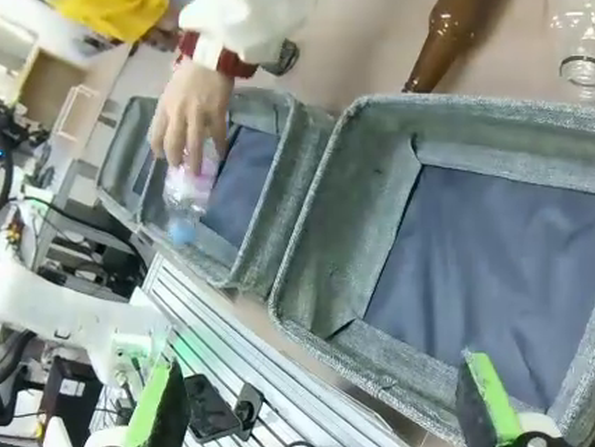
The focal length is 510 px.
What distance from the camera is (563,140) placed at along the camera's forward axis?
31.8 centimetres

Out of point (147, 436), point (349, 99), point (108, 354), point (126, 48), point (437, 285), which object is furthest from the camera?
point (126, 48)

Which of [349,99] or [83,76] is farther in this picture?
[83,76]

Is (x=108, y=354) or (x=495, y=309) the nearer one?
(x=495, y=309)

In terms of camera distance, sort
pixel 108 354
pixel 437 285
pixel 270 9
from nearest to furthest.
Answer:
1. pixel 437 285
2. pixel 270 9
3. pixel 108 354

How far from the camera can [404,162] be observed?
0.480 metres

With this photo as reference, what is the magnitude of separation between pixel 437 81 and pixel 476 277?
0.673ft

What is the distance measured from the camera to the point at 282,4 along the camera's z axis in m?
0.499

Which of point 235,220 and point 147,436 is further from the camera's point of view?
point 235,220

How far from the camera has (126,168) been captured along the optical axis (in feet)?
3.381

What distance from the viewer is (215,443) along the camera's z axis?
78.3cm

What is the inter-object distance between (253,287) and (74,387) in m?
1.970

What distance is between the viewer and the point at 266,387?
744 millimetres

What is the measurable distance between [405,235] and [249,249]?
0.160 m

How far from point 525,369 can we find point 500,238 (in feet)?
0.354

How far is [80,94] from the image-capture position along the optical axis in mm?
2301

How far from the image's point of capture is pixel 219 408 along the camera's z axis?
704 millimetres

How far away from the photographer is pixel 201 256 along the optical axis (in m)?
0.622

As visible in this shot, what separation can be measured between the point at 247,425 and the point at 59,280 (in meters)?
1.855

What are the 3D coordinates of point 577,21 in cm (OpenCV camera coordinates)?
(25.4, -18.7, 39.0)

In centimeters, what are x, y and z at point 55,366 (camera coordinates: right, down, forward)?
(-117.0, 68.0, 218.8)

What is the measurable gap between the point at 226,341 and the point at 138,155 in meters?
0.445

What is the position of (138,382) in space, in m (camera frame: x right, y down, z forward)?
(-0.327, 0.323, 0.974)
